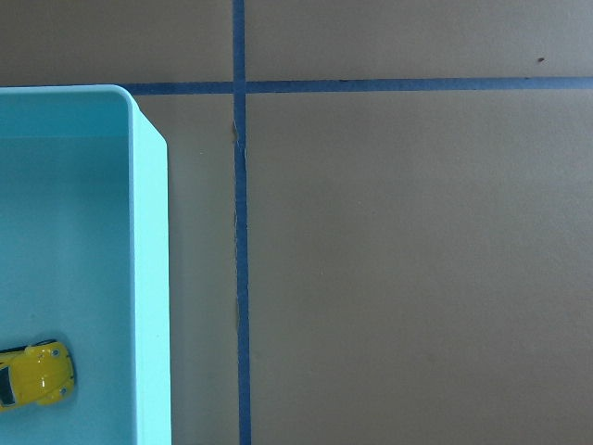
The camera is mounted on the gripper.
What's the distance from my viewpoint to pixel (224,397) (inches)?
Roughly 14.4 inches from the viewpoint.
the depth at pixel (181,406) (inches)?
Estimated at 14.4 inches.
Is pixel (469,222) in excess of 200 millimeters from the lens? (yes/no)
yes
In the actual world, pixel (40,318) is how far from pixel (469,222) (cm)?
About 37.4 centimeters.
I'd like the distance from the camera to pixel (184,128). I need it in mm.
Roughly 365 millimeters.
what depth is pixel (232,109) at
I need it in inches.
Looks like 14.4 inches.
